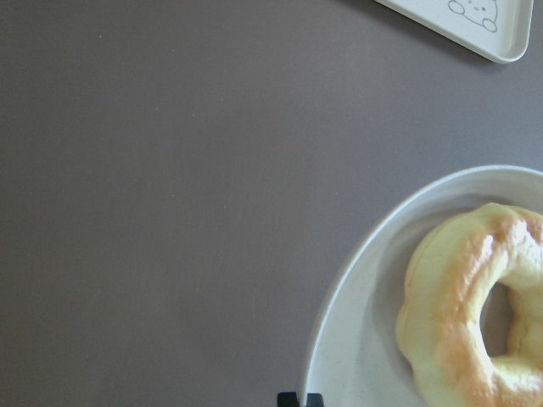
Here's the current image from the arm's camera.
[request] Can you tell me whether pixel <247, 18> or pixel <453, 347> is closer to the camera?
[reply] pixel <453, 347>
[request] Report the depth value at pixel <207, 309>. I need it in inches.
[reply] 10.7
[request] I want to know how far pixel <49, 311> is from the camera. I need it in inches.
[reply] 9.5
[request] how far pixel <233, 236> from pixel <453, 347>
I need it in inches.
[reply] 6.3
[request] what depth is pixel <148, 44> at
I need it in inches.
[reply] 11.0
[request] How far is it from pixel <207, 309> over to pixel <247, 18> (inches)?
[reply] 8.7
[request] What's the z-distance of pixel <268, 353> from the camera (inches)?
[reply] 11.1
